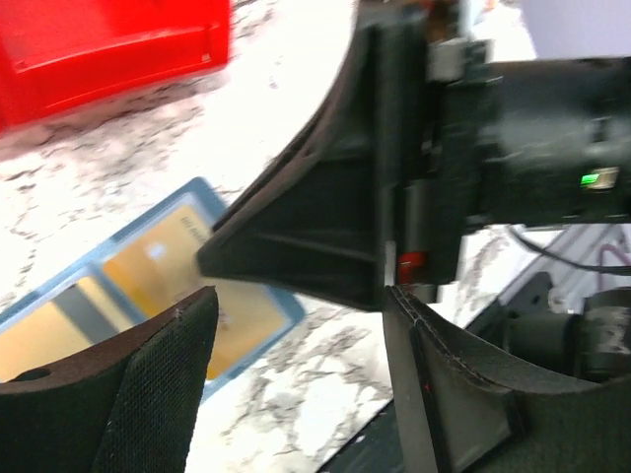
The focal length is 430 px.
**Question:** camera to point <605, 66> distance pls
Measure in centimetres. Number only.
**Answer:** 13.0

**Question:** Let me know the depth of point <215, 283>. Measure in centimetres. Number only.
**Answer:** 25.6

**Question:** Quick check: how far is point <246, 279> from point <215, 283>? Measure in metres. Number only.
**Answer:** 0.083

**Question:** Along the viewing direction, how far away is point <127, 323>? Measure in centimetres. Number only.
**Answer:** 22.6

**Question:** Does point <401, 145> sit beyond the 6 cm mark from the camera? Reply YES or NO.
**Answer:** YES

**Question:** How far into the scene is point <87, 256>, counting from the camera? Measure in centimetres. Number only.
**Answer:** 22.0

